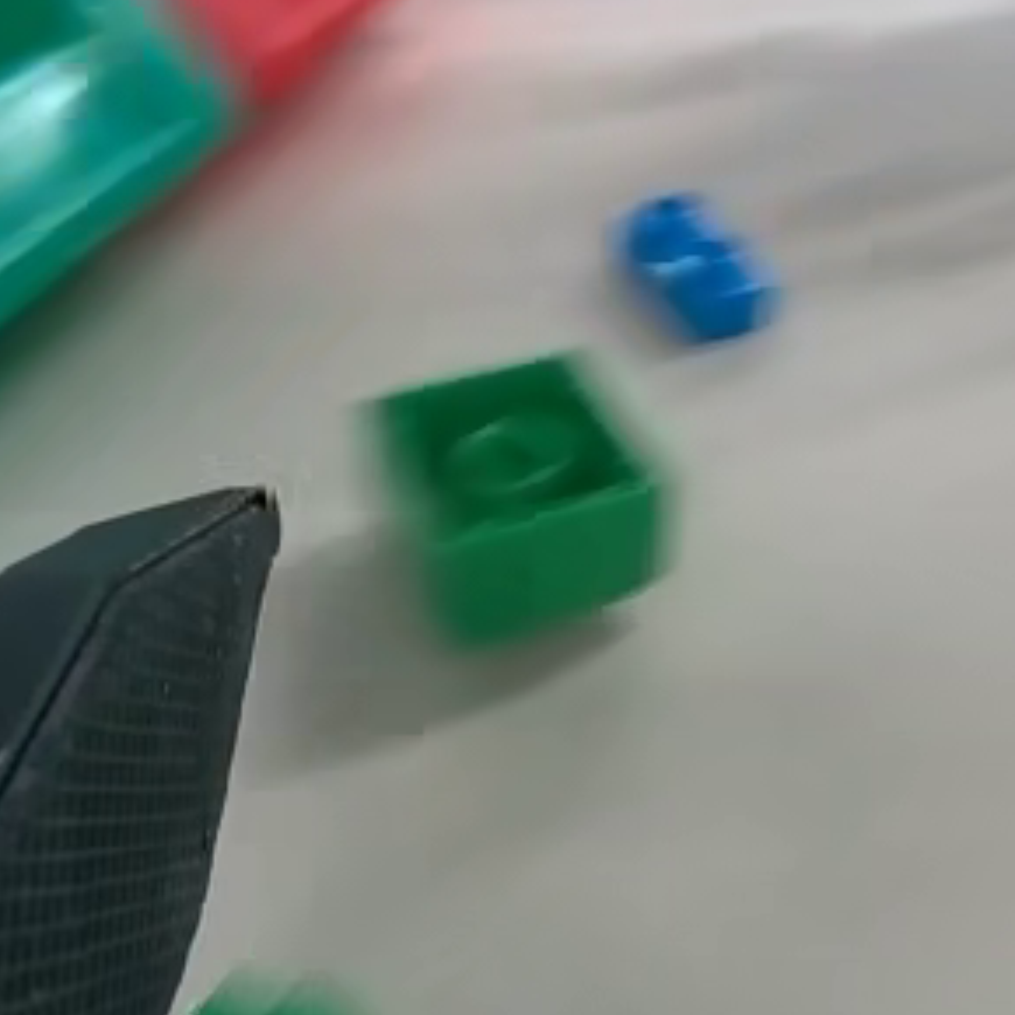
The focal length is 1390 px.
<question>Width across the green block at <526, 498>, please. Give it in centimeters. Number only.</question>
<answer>3.3</answer>
